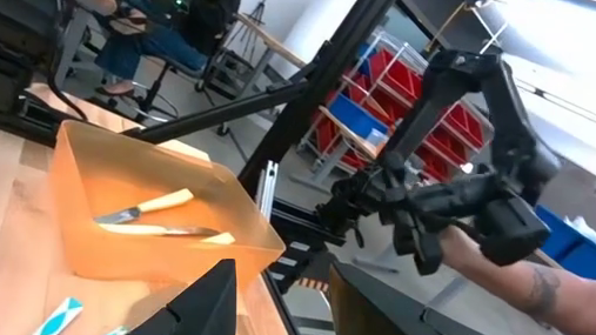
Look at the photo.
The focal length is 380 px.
### Which way should the wrist camera pan, left or right, to push the blade seen at [125, 216] out of the image soonest? Return JSON.
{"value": "right"}

### Would someone who claims the blade seen at [125, 216] lies left of the image centre be mistaken? Return JSON.
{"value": "no"}

### The yellow handle seen at [172, 200] lands on which side, right or left, if the image is flipped top-to-bottom? Return JSON.
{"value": "left"}

### If the yellow handle seen at [172, 200] is the target, which direction of camera turn would correct the aim, right or left? Return JSON.
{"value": "left"}

